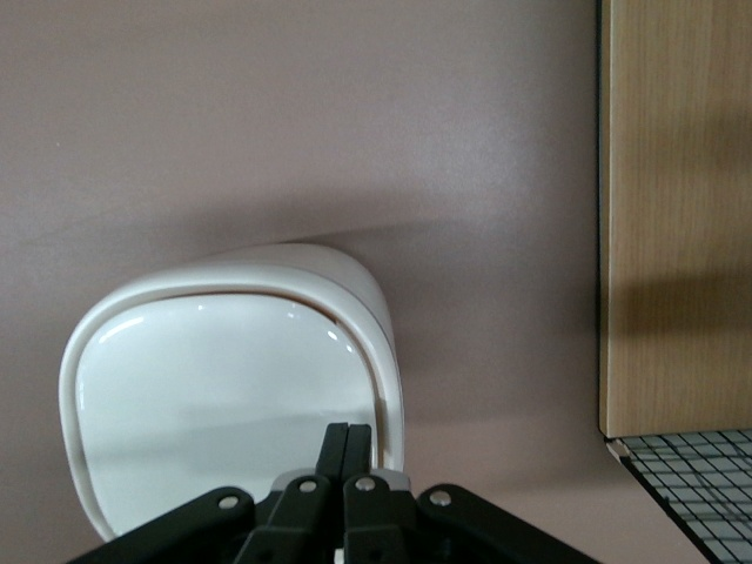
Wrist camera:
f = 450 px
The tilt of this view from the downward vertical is 11°.
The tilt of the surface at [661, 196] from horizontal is 1°.
